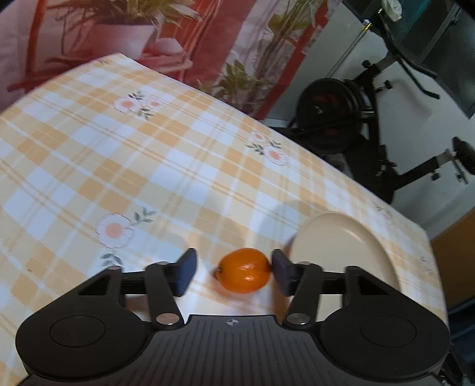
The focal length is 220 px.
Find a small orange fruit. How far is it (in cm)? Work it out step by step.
Pixel: (243, 271)
Endpoints: (233, 251), (252, 291)
Span in the image = √((252 − 233)² + (291 − 251)²) = 44 px
Real span ≈ 3.2 cm
Distance = focal length × real span ÷ span in the image = 220 × 3.2 ÷ 44 = 16.0 cm
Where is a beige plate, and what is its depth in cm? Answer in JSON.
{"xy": [334, 241], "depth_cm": 23.7}
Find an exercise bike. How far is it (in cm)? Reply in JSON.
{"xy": [334, 109], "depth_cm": 108.9}
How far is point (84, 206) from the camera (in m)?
0.15
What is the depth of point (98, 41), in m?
0.29
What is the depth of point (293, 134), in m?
1.35
